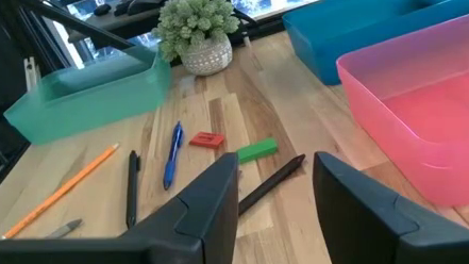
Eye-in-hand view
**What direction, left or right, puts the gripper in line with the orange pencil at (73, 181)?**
Looks like left.

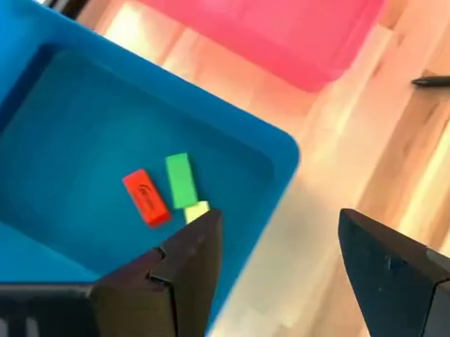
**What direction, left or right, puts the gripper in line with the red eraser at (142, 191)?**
Looks like left.

